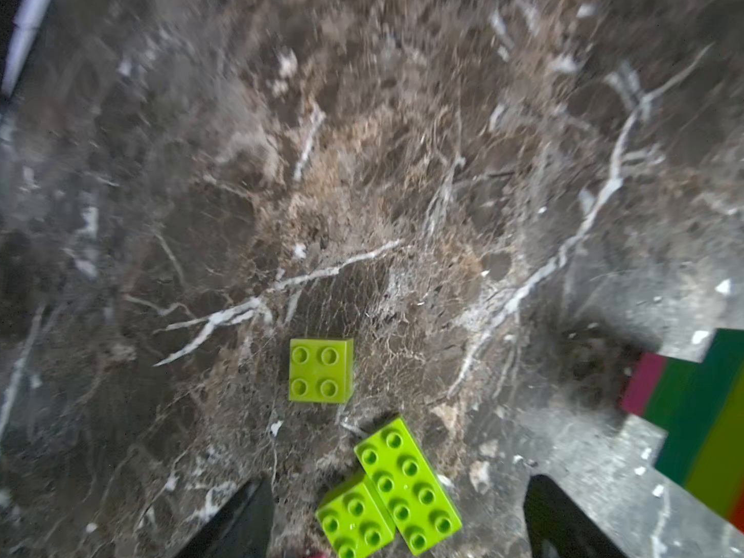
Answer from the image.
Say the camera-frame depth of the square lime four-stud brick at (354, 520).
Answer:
18.2 cm
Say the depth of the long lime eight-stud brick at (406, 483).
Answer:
18.9 cm
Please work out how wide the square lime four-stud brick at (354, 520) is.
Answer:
3.0 cm
